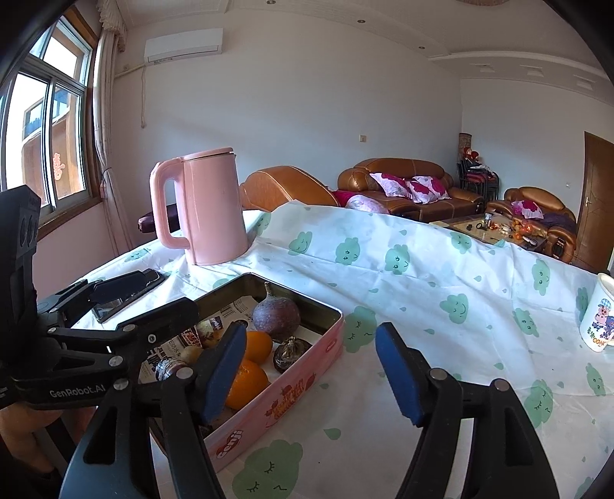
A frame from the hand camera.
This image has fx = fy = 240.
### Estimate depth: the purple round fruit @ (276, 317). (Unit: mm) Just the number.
232

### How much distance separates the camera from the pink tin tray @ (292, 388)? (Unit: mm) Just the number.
171

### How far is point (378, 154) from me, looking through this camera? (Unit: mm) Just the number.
2825

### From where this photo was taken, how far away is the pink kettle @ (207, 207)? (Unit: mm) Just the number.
392

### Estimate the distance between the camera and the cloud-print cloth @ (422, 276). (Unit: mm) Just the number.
354

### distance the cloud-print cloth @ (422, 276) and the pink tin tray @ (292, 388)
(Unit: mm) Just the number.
281

